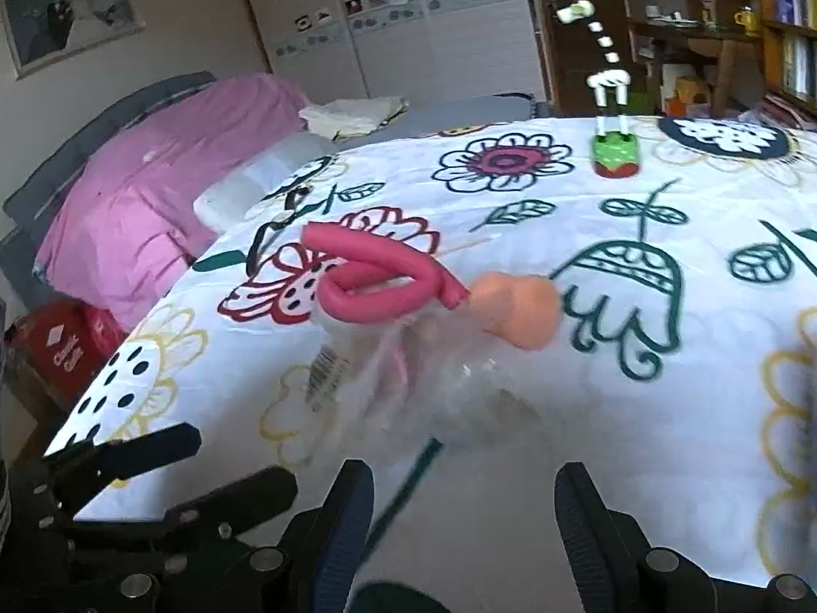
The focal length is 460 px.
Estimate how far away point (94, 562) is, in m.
0.09
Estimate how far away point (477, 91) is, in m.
3.20
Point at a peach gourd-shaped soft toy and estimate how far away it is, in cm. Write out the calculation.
Position in the image: (520, 312)
Edge pixels: (468, 297), (561, 320)
Size in pixels = sqrt((561 - 468)^2 + (320 - 297)^2) = 96 px
Actual size: about 5.0 cm
Distance from the camera = focal length * actual size / size in pixels = 460 * 5.0 / 96 = 24.0 cm
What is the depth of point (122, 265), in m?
1.19
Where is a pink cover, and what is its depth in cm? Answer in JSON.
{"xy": [162, 183], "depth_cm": 123.7}
